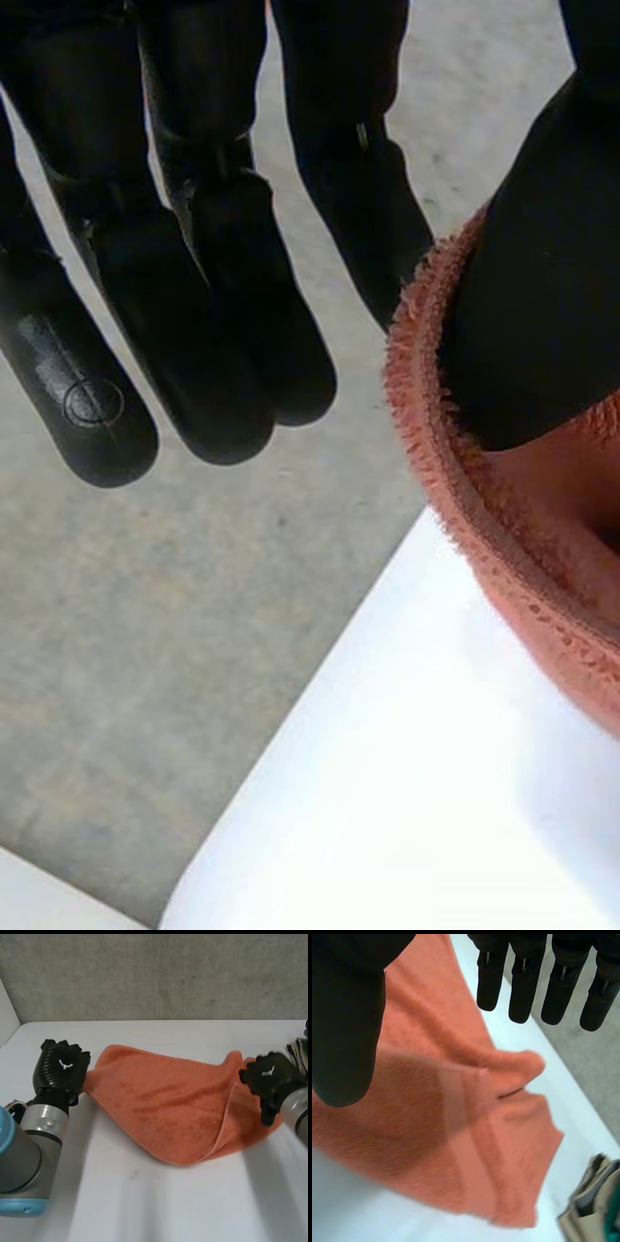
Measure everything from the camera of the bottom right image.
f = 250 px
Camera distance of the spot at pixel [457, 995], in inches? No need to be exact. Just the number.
17
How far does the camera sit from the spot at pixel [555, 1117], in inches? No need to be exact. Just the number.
18
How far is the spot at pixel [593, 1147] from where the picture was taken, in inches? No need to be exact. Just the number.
20
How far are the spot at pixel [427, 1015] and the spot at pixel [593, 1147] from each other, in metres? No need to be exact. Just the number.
0.41
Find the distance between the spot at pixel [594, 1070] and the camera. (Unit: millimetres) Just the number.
617
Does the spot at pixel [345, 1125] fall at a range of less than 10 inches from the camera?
yep
